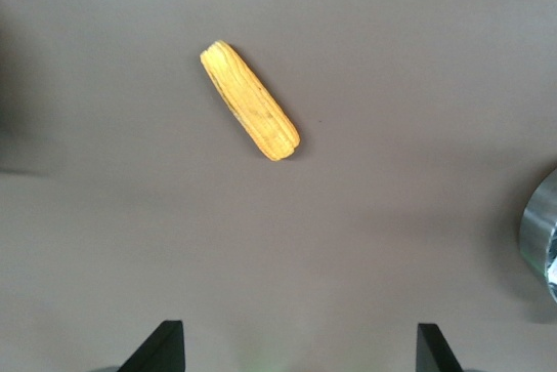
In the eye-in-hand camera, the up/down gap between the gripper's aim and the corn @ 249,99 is 13 centimetres up.
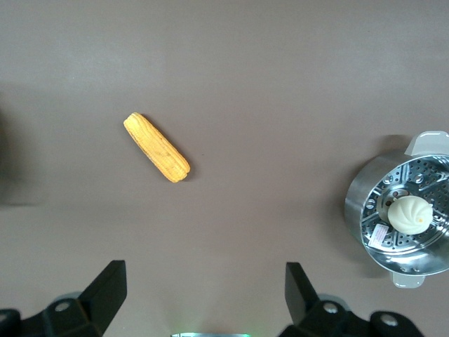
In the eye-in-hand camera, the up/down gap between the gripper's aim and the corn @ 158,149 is 6 centimetres up.
